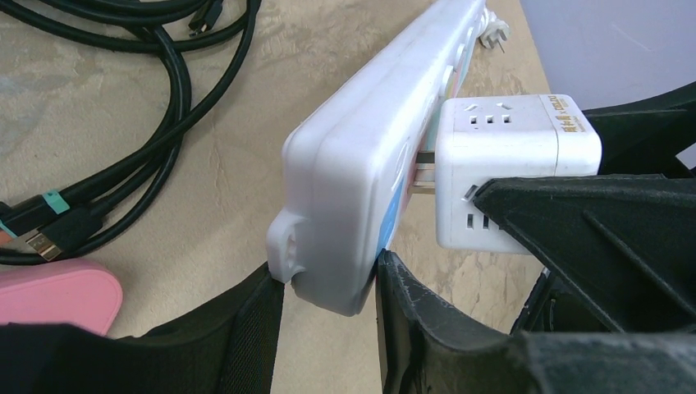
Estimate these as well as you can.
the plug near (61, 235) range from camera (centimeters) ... 15.4
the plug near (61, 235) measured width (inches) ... 0.6
